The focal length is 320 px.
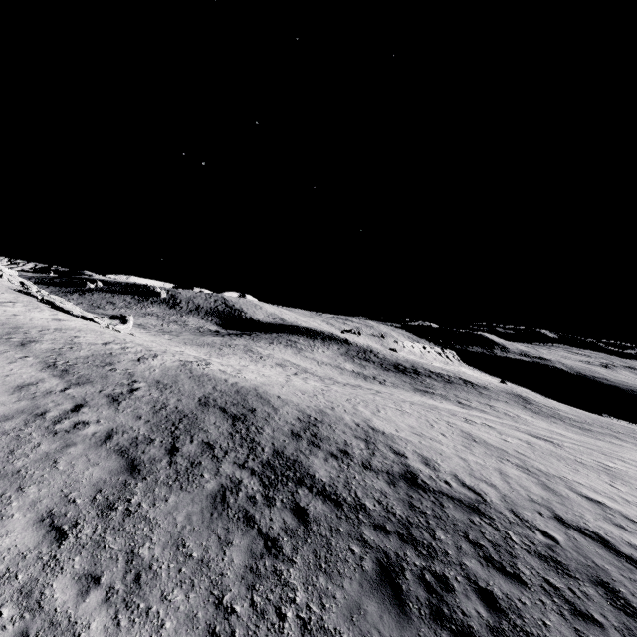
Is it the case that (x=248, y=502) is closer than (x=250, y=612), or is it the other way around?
(x=250, y=612)

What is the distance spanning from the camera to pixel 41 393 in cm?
1061

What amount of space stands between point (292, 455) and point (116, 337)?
15676 mm

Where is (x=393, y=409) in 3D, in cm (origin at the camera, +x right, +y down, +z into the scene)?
(441, 535, 1870)

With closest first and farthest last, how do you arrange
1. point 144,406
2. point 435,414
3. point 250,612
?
1. point 250,612
2. point 144,406
3. point 435,414

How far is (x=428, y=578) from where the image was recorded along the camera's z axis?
256 inches

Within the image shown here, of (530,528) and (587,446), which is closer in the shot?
(530,528)

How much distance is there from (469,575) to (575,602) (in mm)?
2115

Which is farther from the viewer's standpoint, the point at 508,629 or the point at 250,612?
the point at 508,629

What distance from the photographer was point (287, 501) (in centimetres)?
804

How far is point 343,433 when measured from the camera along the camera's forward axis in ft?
40.8

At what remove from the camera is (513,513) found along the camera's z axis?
30.1 feet

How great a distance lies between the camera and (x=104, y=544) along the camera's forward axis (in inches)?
233

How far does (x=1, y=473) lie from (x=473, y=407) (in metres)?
46.9

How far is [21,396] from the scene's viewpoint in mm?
10094

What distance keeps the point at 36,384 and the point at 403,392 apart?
40133mm

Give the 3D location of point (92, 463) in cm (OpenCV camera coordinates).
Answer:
(-565, 361, 795)

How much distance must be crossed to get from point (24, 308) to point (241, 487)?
20628 mm

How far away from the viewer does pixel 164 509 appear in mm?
7023

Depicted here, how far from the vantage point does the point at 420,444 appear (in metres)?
12.8

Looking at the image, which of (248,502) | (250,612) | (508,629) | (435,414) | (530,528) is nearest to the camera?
(250,612)

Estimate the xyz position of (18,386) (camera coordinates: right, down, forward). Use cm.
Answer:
(-997, 226, 1058)

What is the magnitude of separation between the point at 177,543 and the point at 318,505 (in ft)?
10.9
